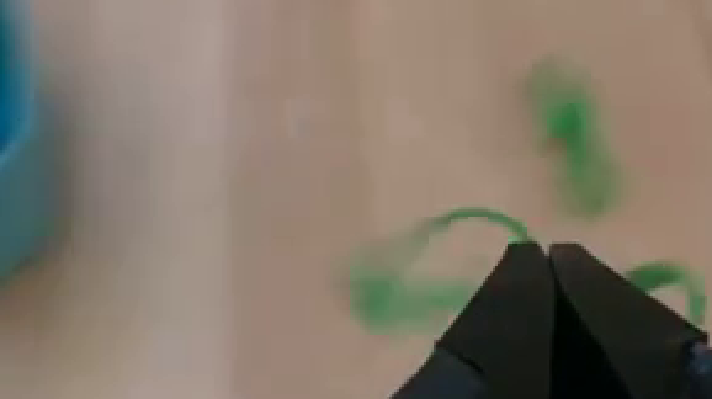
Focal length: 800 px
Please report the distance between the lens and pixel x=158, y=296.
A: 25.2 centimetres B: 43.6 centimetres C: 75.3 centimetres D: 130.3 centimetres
A
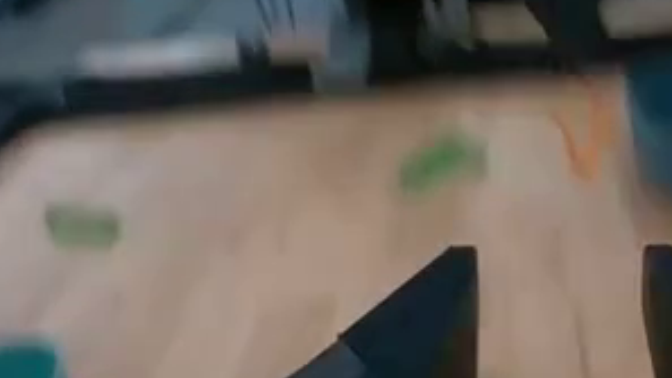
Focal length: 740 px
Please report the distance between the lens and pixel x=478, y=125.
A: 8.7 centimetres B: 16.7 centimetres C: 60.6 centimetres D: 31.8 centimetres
C
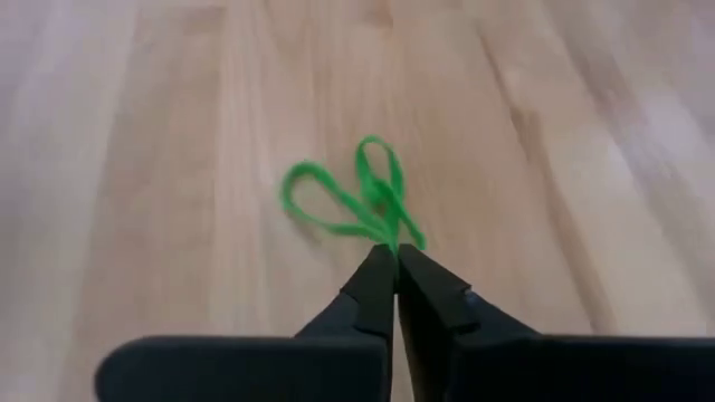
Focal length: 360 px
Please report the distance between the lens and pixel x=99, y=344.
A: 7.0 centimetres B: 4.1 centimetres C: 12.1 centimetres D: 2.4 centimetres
C
